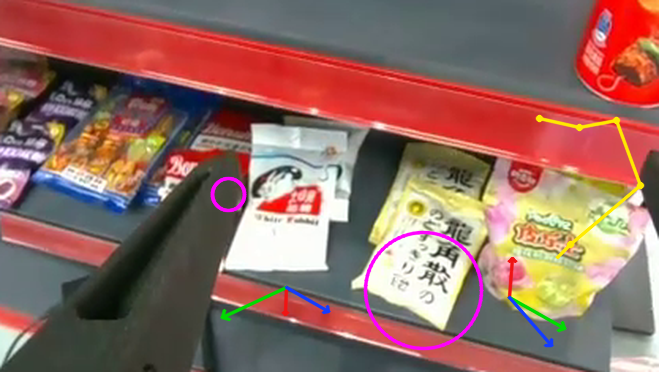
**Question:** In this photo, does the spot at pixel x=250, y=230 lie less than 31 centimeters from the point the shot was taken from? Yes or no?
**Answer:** No

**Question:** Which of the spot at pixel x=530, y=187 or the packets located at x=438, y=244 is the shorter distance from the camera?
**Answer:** The spot at pixel x=530, y=187

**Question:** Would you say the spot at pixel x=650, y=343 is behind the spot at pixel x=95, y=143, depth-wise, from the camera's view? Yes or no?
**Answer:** Yes

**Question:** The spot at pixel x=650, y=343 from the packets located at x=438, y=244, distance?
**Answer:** Around 72 centimeters

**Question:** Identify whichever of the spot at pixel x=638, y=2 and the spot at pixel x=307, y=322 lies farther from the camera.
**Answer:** The spot at pixel x=307, y=322

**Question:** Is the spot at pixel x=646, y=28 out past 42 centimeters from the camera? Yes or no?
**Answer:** No

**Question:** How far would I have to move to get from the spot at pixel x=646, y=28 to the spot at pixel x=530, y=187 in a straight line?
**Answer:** Around 32 centimeters

